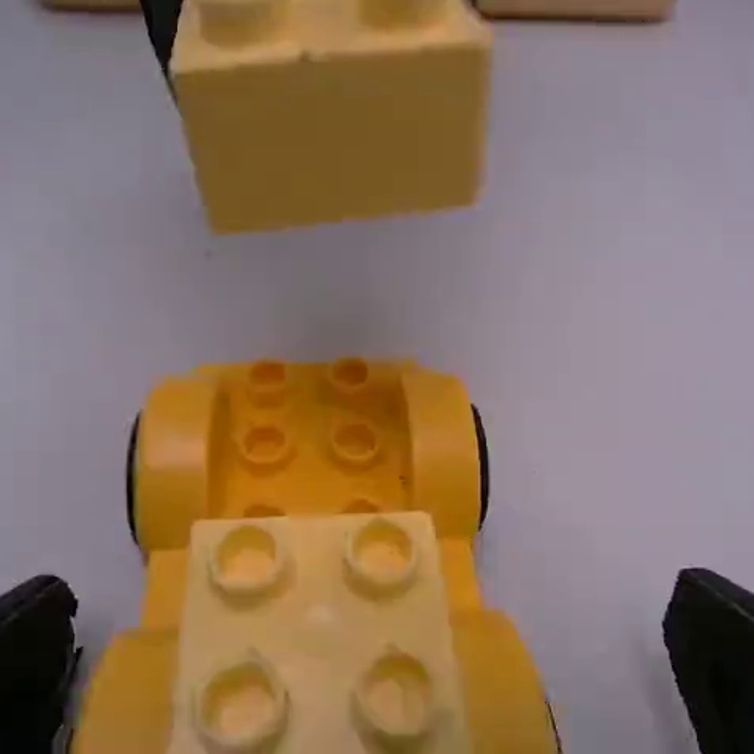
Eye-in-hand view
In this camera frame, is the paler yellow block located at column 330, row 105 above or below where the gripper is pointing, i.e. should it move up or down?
up

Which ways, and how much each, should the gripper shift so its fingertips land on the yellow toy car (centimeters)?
left by 1.1cm, up by 0.9cm, forward by 1.6cm

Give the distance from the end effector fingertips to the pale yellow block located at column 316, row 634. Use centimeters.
approximately 2.3cm

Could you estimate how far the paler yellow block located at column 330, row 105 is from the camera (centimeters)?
approximately 6.6cm

